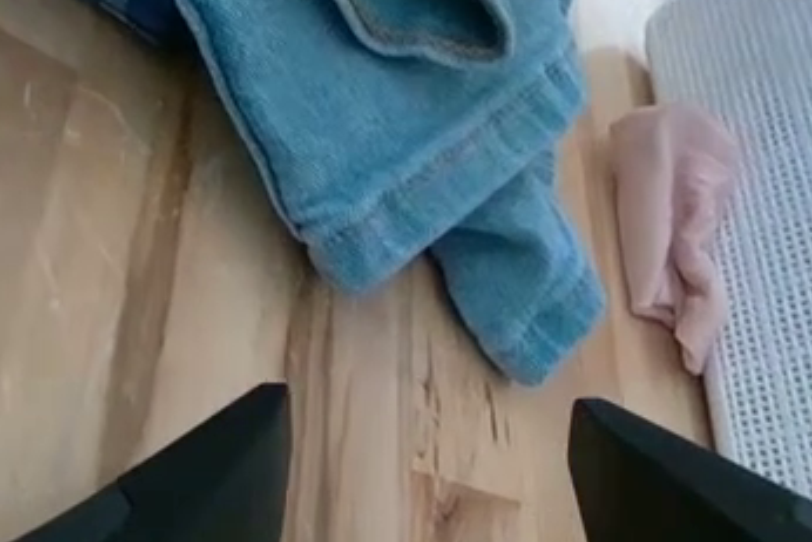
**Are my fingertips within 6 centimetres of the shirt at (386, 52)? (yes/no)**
No

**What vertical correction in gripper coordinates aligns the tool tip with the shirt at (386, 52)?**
5.2 centimetres up

